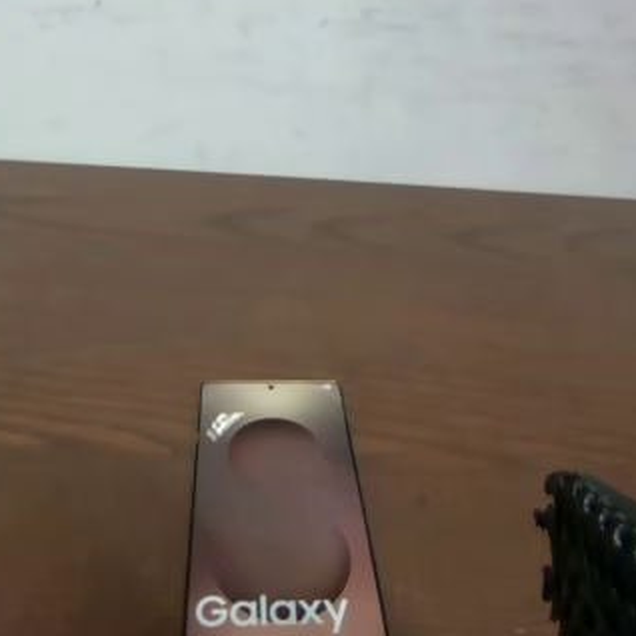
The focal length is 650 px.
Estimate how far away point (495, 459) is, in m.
0.33
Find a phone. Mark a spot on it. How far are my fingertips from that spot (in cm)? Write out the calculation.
Where the fingertips would meet: pixel (262, 506), depth ≈ 9.5 cm
Phone: pixel (279, 535), depth ≈ 27.5 cm
Forward = object depth − fingertip depth = 27.5 − 9.5 = 18.0 cm
Right of the fingertips ≈ 0.5 cm
Down from the fingertips ≈ 7.6 cm
Straight-line distance = √(forward² + right² + down²) = √(18.0² + 0.5² + 7.6²) = 19.5 cm
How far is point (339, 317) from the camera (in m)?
0.43
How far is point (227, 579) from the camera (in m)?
0.26
